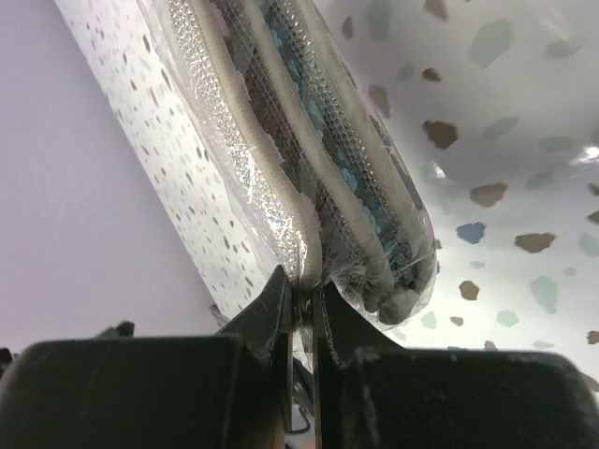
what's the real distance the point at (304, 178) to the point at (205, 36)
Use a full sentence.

A string stretched from the point at (304, 178) to the point at (205, 36) would measure 2.1 in.

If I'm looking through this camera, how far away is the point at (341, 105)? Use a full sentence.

Measured from the camera, the point at (341, 105) is 4.5 in away.

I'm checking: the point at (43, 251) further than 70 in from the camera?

nope

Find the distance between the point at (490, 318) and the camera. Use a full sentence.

The photo places the point at (490, 318) at a depth of 8.6 in.

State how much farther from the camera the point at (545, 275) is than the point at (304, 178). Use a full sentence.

The point at (545, 275) is more remote from the camera than the point at (304, 178) by 2.5 in.

